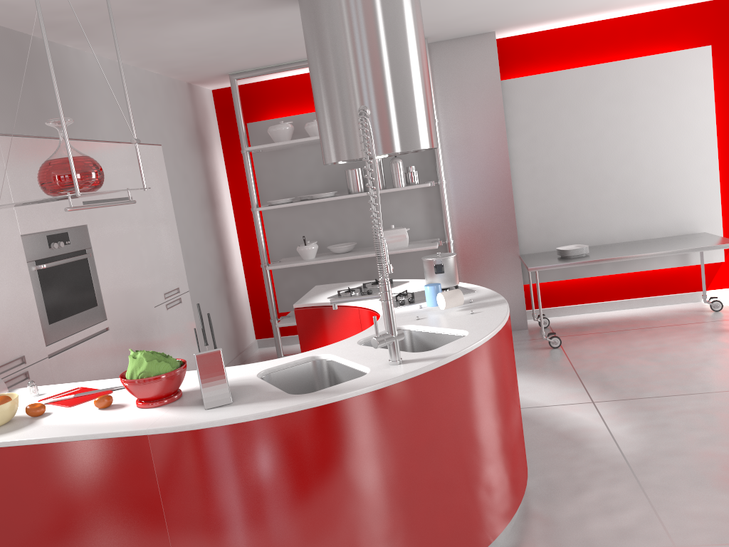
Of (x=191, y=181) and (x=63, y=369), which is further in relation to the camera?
(x=191, y=181)

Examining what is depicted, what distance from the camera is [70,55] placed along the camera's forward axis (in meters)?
3.87

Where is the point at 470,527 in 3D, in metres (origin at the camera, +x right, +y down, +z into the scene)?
(0.40, 0.94, 2.35)

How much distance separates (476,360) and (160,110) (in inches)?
145

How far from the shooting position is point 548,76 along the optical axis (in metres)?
5.37

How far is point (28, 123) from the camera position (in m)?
3.42

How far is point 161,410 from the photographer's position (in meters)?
2.12

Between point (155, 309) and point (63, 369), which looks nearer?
point (63, 369)

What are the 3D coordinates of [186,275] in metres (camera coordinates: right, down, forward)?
(-1.44, 0.01, 5.08)

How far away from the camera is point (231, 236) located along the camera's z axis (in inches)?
243

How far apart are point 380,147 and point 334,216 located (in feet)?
8.80

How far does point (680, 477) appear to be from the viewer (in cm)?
288

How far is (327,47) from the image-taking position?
318cm

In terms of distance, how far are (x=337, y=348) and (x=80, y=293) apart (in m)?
1.92

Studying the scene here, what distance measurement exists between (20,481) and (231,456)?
0.72 meters

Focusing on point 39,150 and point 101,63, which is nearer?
point 39,150

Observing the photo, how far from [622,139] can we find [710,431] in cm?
289

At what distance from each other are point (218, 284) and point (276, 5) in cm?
275

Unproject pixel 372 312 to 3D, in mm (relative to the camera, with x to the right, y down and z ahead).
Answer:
(43, 205, 3343)

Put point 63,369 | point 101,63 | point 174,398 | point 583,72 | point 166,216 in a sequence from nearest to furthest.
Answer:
point 174,398
point 63,369
point 101,63
point 166,216
point 583,72

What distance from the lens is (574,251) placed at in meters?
5.06

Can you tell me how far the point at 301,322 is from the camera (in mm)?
3722

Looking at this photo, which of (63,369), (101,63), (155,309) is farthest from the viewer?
(155,309)
